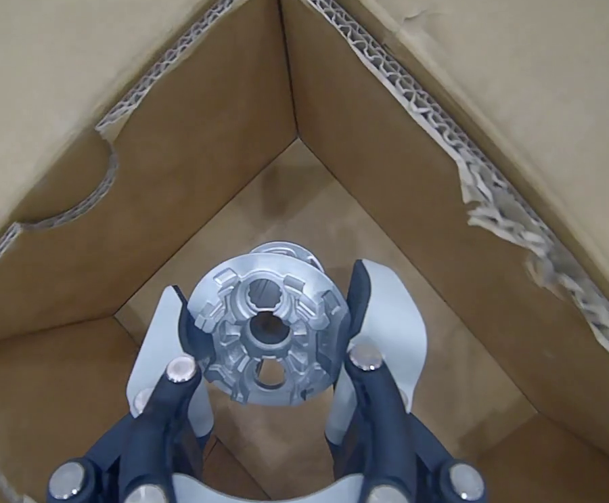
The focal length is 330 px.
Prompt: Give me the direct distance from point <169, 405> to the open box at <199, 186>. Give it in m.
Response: 0.157 meters.

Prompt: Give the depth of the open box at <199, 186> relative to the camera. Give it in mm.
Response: 210 millimeters.

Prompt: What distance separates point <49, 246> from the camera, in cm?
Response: 14.4 centimeters.

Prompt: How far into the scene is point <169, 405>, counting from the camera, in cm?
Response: 7.8 centimeters.

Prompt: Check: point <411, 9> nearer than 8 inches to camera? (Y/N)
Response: Y.

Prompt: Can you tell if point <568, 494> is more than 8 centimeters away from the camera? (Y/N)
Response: Y.

